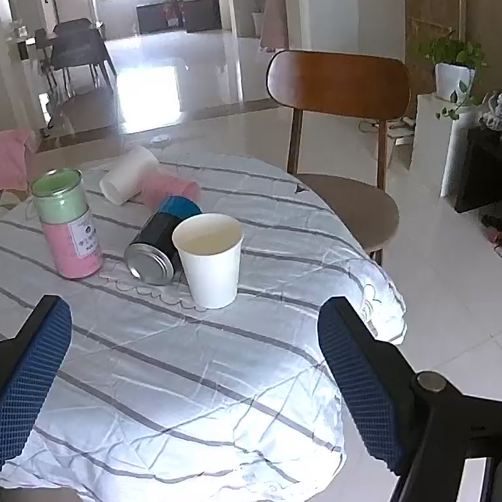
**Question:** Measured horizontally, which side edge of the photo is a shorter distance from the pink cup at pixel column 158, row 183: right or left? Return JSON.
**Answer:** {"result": "left"}

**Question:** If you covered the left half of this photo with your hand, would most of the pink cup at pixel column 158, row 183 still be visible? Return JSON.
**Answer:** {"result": "no"}

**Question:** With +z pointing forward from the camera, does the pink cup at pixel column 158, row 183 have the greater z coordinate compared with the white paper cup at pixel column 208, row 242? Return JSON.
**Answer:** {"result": "yes"}

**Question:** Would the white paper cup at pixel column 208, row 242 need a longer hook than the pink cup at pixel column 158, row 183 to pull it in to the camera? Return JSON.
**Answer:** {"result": "no"}

